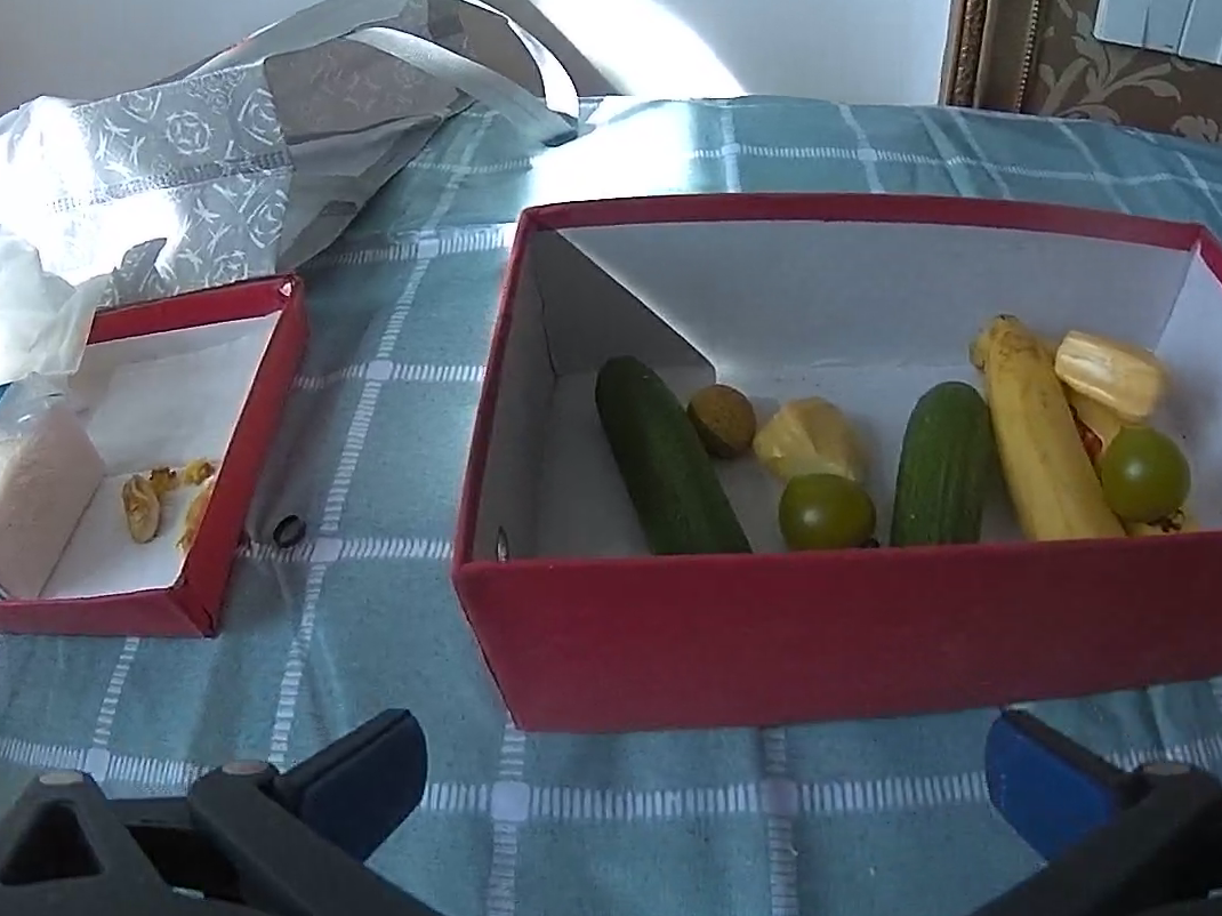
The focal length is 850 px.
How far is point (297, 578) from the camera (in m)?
0.321
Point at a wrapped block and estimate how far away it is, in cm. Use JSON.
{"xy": [15, 503], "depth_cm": 28.6}
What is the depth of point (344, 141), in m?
0.530
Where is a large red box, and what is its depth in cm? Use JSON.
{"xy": [918, 637], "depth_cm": 24.2}
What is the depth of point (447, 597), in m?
0.315
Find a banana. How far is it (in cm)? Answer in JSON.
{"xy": [1044, 443], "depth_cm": 30.9}
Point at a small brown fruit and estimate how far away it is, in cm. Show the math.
Position in the image: (724, 420)
Opposite edges: (707, 386), (743, 455)
Size in the image = √((743 - 707)² + (455 - 386)²) = 78 px
True size ≈ 3.2 cm
Distance from the camera = focal length × true size / size in the image = 850 × 3.2 / 78 = 34.9 cm
